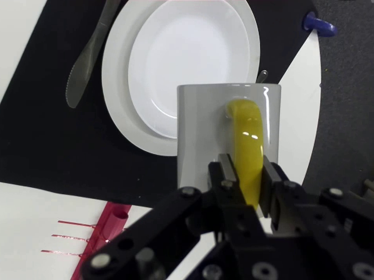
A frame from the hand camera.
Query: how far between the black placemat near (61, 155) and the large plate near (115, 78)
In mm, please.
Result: about 123 millimetres
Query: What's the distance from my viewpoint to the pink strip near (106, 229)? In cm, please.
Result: about 41.1 centimetres
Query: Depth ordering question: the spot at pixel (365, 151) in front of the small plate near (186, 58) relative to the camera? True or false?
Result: false
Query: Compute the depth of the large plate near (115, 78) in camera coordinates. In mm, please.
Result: about 306 millimetres
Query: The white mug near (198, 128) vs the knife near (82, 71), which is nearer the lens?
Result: the white mug
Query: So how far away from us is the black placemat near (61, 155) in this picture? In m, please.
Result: about 0.339 metres
